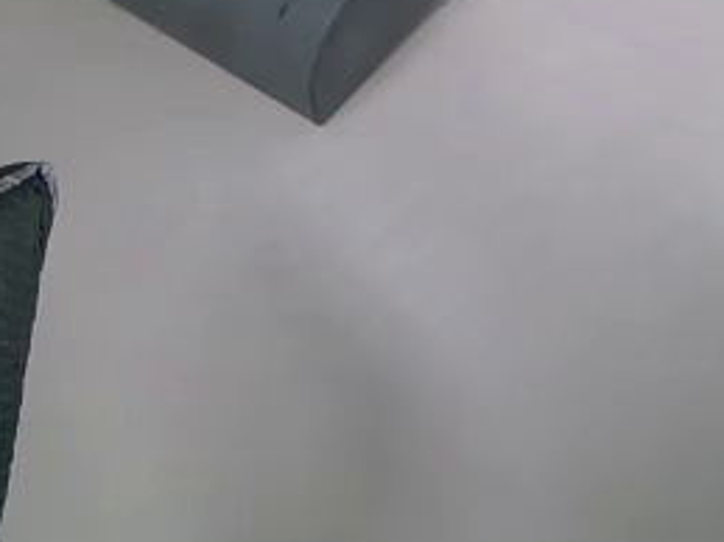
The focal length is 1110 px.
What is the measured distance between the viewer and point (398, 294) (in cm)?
18.9

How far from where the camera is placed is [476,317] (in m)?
0.187

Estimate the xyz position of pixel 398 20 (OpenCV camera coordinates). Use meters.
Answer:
(0.007, -0.049, 0.215)

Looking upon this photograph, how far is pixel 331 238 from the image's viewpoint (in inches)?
7.68

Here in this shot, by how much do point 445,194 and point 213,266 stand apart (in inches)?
1.73

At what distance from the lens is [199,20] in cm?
21.0

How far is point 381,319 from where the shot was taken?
0.186 meters

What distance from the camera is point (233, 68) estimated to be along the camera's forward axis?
0.213m

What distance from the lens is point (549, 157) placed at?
8.17 inches

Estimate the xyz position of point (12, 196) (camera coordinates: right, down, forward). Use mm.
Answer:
(-29, -6, 90)

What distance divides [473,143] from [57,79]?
0.082 metres

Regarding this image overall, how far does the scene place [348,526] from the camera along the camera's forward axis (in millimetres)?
167

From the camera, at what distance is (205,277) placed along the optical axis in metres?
0.189

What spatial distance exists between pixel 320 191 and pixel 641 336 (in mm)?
61

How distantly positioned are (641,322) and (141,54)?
0.109 metres

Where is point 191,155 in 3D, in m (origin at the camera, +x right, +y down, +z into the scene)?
(-0.031, -0.022, 0.204)

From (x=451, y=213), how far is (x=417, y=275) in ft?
0.049
